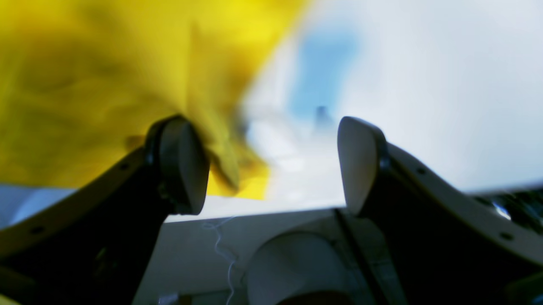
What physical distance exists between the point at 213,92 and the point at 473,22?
0.14 m

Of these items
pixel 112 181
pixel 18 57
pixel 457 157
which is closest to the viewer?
pixel 112 181

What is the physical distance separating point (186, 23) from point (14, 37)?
0.07 m

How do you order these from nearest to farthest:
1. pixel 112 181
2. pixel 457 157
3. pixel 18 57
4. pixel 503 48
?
pixel 112 181 < pixel 18 57 < pixel 503 48 < pixel 457 157

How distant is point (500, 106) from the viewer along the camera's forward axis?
0.16m

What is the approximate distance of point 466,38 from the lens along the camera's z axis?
0.406 feet

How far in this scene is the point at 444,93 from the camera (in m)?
0.14

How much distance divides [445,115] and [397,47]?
2.71 inches

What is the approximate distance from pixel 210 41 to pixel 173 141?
53 millimetres

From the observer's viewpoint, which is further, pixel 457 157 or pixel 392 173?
pixel 457 157

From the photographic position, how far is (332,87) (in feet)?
0.42

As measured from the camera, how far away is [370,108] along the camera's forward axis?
0.14 m

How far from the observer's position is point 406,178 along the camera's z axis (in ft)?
0.22

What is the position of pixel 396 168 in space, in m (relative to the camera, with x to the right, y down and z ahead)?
(0.038, 0.005, 0.070)

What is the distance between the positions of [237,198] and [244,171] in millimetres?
24

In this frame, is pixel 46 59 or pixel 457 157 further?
pixel 457 157

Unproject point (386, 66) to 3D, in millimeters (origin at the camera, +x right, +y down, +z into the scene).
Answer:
(62, -47, 127)

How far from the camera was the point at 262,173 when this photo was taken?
15.4cm

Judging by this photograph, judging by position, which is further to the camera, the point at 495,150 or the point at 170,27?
the point at 495,150

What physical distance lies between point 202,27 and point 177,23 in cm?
1.0

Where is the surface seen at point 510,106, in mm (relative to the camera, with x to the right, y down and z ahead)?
(168, -32, 161)

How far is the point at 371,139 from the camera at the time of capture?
77mm

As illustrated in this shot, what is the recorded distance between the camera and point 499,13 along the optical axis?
0.12 metres
